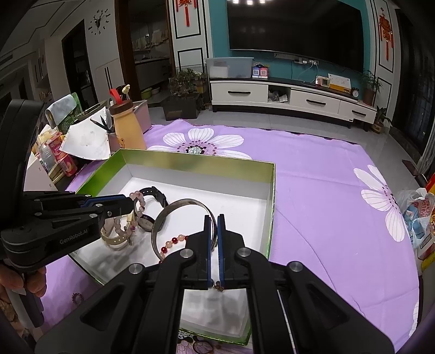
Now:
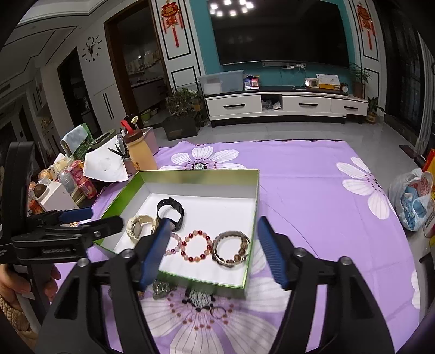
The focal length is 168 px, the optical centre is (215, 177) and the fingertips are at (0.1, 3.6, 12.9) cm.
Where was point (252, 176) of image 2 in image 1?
[263, 171]
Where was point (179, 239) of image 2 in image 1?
[158, 243]
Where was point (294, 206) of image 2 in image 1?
[308, 214]
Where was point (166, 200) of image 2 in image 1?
[148, 189]
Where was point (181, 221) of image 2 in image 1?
[163, 219]
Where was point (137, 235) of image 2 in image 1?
[108, 232]
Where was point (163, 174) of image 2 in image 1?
[150, 155]
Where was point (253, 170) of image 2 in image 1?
[266, 163]
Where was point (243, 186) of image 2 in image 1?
[249, 182]
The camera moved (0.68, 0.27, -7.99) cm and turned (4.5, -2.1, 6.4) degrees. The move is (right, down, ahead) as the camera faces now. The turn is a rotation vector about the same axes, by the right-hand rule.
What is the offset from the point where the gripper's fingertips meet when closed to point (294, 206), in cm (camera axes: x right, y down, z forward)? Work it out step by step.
Same point in image 1: (308, 214)
Lens distortion: too large to triangulate
Depth ≈ 29.8 cm
Right of the camera ≈ 15.5 cm
Down from the camera ≈ 5.7 cm
From the fingertips = (right, down, depth) − fingertips = (15.5, 5.7, 29.8) − (0.1, 3.6, 12.9) = (15.4, 2.1, 16.9) cm
Is that point where the fingertips would close? no
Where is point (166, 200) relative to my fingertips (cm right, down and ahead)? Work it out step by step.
Same point in image 1: (148, 189)
Lens distortion: small
Without the rotation = (148, 189) rotated by (-4.5, 2.1, -6.4) degrees = (157, 209)
Parallax in x = 157 − 166 = -9 px, too small to triangulate
Depth ≈ 33.9 cm
Right of the camera ≈ -10.1 cm
Down from the camera ≈ 4.8 cm
From the fingertips = (right, down, depth) − fingertips = (-10.1, 4.8, 33.9) − (0.1, 3.6, 12.9) = (-10.2, 1.2, 21.0) cm
Is that point where the fingertips would close? no
